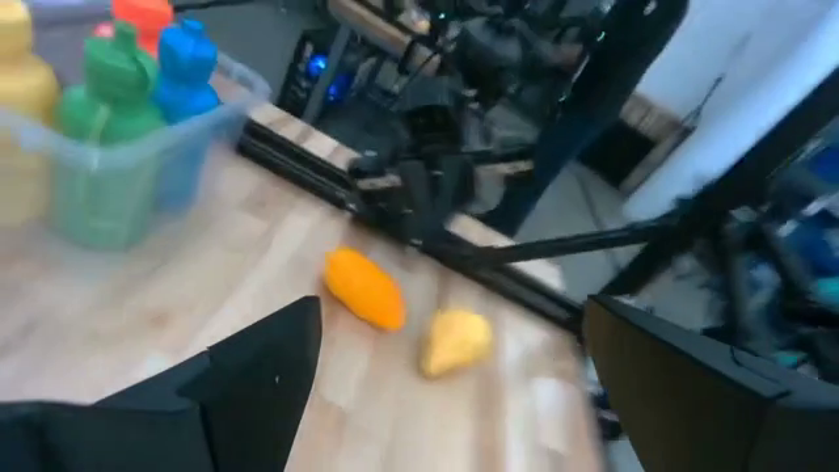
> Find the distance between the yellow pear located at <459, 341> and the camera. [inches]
~18.9 inches.
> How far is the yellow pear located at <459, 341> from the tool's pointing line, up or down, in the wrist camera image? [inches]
8.5 inches down.
